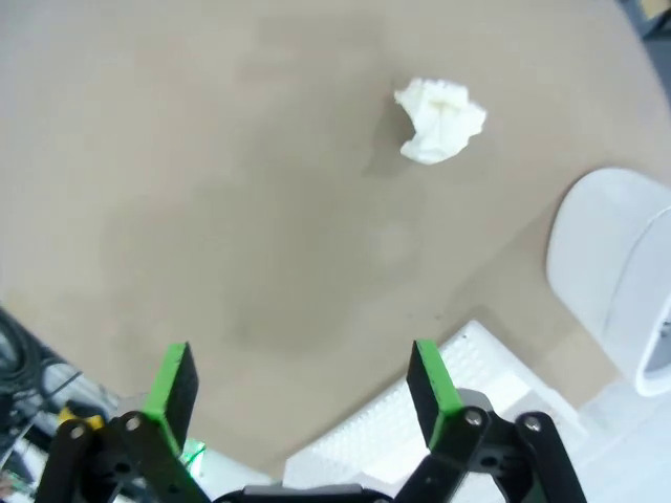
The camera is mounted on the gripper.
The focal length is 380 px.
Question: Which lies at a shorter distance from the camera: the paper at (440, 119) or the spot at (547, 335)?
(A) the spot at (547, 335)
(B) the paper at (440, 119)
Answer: B

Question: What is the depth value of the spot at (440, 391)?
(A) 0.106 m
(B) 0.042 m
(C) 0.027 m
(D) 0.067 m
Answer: A

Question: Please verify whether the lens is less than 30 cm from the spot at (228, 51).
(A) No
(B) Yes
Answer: B

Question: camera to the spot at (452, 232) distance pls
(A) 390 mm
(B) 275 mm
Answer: B

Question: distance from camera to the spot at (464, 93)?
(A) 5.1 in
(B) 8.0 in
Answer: B

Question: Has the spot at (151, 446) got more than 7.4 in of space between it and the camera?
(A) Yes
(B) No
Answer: B

